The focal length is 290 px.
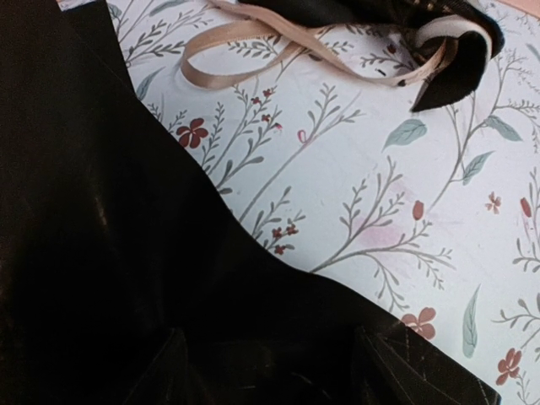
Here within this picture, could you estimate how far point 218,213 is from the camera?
106mm

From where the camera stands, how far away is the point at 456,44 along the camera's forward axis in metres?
0.104

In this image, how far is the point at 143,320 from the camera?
94 millimetres

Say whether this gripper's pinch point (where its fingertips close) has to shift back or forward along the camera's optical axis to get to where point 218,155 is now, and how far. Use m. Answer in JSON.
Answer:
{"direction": "forward", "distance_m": 0.021}

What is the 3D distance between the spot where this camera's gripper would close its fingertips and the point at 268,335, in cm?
0.3

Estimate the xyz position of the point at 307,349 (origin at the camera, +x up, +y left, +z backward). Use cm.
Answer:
(-5.4, -1.4, -9.3)

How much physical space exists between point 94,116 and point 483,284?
19.4cm

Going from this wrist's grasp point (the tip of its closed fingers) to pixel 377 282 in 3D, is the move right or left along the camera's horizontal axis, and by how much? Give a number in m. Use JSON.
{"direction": "right", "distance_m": 0.041}

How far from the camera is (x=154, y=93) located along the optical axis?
12.4cm

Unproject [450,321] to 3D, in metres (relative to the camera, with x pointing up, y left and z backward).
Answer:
(-0.051, -0.076, -0.095)

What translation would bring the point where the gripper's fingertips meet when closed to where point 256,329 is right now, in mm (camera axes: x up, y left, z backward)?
(6, 4, -1)

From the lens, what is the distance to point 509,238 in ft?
0.337

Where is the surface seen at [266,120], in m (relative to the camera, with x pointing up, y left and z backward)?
(0.033, 0.001, -0.118)

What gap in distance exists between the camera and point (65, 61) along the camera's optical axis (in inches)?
4.69

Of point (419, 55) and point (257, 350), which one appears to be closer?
point (257, 350)

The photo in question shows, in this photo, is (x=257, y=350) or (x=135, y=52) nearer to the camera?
(x=257, y=350)

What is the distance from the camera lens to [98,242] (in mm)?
101

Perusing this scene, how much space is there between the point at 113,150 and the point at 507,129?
200 mm

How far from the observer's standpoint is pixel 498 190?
0.109 metres

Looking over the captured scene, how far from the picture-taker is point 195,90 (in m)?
0.123

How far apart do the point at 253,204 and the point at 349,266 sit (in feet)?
0.142

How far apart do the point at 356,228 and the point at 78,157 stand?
0.406ft

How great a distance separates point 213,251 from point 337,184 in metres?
0.054

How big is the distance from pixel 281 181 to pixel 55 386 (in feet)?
0.425

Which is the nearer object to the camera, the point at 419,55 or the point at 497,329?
the point at 497,329
